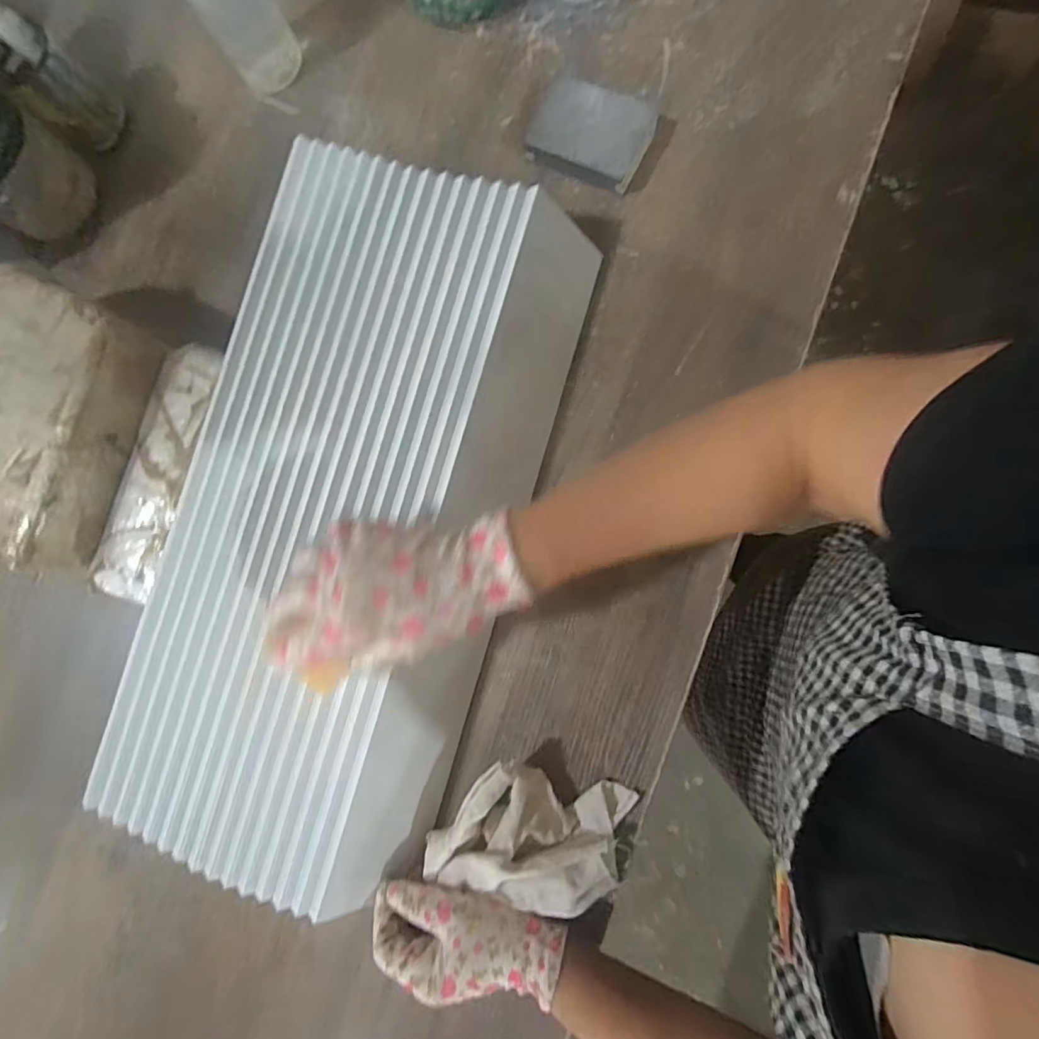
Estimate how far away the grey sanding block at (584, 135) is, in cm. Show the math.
Endpoints: (535, 111), (646, 152)
True size ≈ 10.4 cm
Size in pixels = sqrt((646 - 535)^2 + (152 - 111)^2) = 118 px
Focal length ≈ 510 px
Depth = focal length * true size / size in pixels = 510 * 10.4 / 118 = 44.9 cm
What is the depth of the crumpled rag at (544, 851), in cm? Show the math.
Endpoints: (426, 836), (617, 885)
True size ≈ 15.0 cm
Size in pixels = sqrt((617 - 426)^2 + (885 - 836)^2) = 197 px
Depth = focal length * true size / size in pixels = 510 * 15.0 / 197 = 38.8 cm
